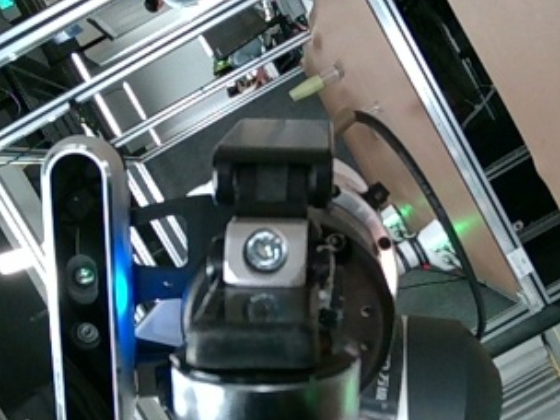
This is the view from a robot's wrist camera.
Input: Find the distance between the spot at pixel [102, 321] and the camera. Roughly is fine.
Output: 237 millimetres
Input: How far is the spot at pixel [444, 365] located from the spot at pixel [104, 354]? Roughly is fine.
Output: 218 millimetres
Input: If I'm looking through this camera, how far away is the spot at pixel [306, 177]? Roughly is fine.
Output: 160 millimetres
